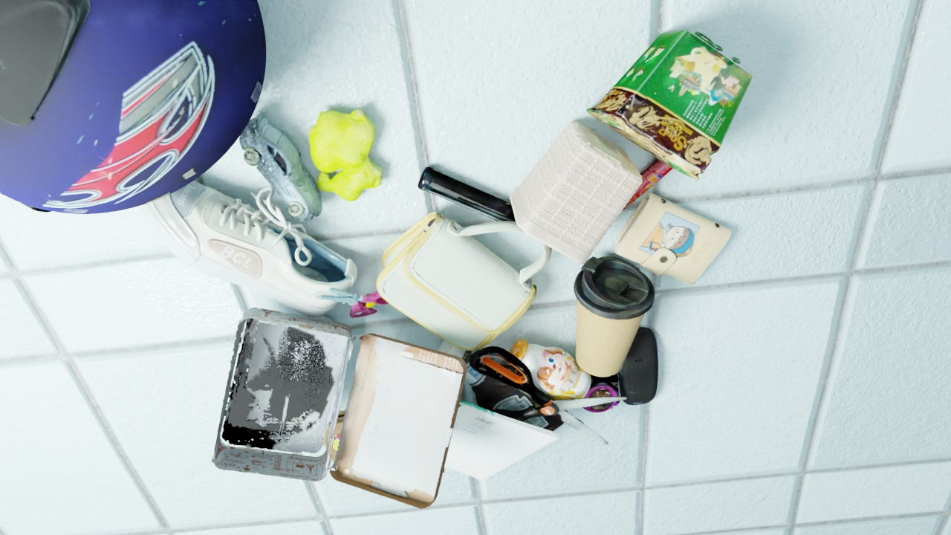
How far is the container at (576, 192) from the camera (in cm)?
71.9
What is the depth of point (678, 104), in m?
0.61
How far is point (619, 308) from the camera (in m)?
0.77
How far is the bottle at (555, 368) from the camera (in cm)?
87.2
